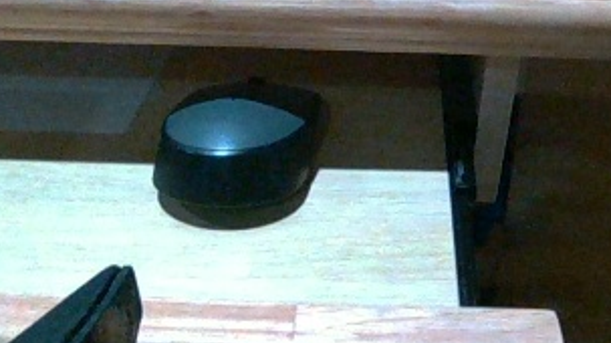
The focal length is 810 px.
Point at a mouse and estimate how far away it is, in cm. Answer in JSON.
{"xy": [238, 152], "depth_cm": 29.6}
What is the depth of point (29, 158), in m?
0.339
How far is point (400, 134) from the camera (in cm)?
35.8
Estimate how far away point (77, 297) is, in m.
0.089
